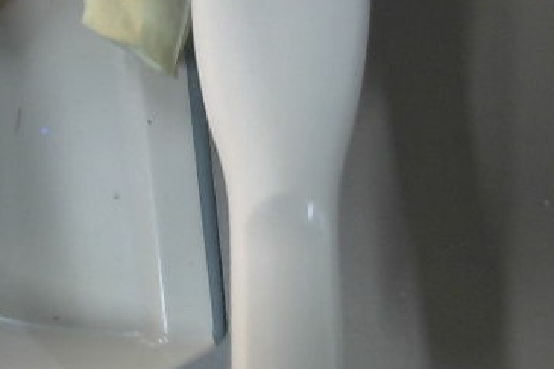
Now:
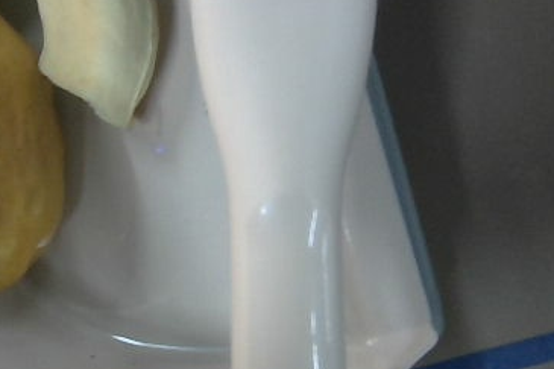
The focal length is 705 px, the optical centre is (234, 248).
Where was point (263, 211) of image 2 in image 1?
moved
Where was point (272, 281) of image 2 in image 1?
moved
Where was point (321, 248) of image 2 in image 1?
moved
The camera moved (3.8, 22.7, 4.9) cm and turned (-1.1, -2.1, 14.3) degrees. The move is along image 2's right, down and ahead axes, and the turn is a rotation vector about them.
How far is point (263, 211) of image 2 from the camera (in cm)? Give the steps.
Match in image 1: it moved, so can't triangulate
Depth ≈ 13.6 cm
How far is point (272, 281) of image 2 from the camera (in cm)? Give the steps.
Match in image 1: it moved, so can't triangulate
Depth ≈ 13.4 cm
